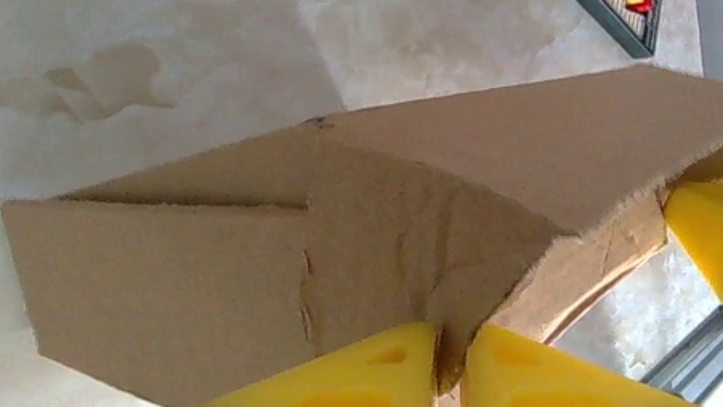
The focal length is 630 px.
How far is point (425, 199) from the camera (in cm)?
9.0
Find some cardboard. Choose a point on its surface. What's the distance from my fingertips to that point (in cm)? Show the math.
Where the fingertips would meet: pixel (450, 353), depth ≈ 9.4 cm
Cardboard: pixel (186, 279), depth ≈ 14.0 cm
Ahead = object depth - fingertip depth = 14.0 - 9.4 = 4.6 cm
Right of the fingertips ≈ -5.8 cm
Down from the fingertips ≈ 0.1 cm
Distance = √(ahead² + right² + down²) = √(4.6² + (-5.8)² + 0.1²) = 7.4 cm
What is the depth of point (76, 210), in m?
0.168
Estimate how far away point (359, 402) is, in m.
0.071
